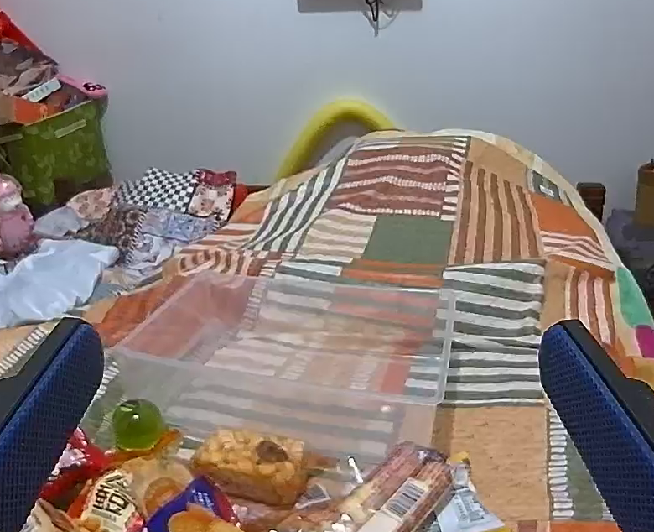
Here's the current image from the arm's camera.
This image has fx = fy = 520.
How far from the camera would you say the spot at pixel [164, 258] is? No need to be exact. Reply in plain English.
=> In camera coordinates, the spot at pixel [164, 258] has a depth of 116cm.
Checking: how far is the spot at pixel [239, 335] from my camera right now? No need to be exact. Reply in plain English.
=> Seen from the camera, the spot at pixel [239, 335] lies at a depth of 55cm.
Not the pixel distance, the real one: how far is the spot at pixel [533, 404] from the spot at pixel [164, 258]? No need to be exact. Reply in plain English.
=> Taking depth into account, the spot at pixel [533, 404] and the spot at pixel [164, 258] are 94cm apart.
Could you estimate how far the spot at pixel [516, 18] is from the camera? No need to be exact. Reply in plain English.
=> The spot at pixel [516, 18] lies at roughly 144cm from the camera.
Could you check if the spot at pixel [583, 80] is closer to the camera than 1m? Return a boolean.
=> false
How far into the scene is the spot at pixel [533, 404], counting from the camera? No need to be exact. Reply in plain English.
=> The spot at pixel [533, 404] has a depth from the camera of 40cm.
